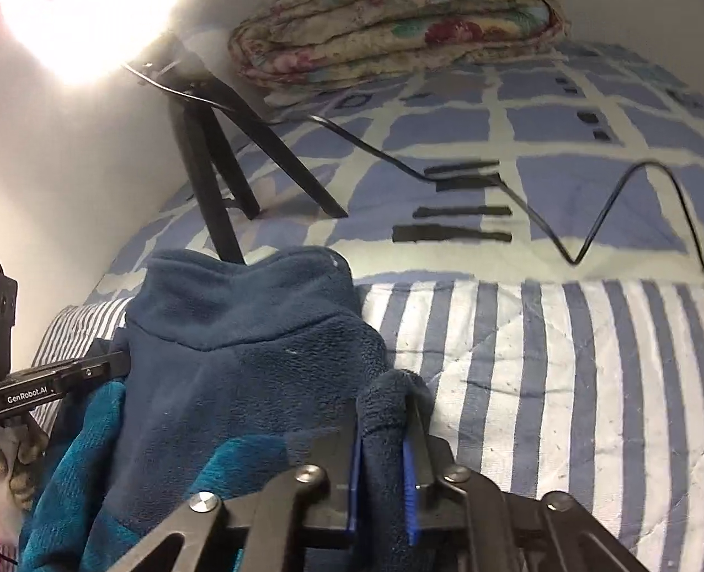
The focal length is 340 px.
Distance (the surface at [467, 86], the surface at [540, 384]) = 48.1 cm
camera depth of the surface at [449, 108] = 38.1 cm
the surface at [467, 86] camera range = 43.5 cm
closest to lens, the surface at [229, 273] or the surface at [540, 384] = The surface at [540, 384]
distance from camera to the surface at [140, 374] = 18.4 cm
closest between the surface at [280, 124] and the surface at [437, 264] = The surface at [437, 264]
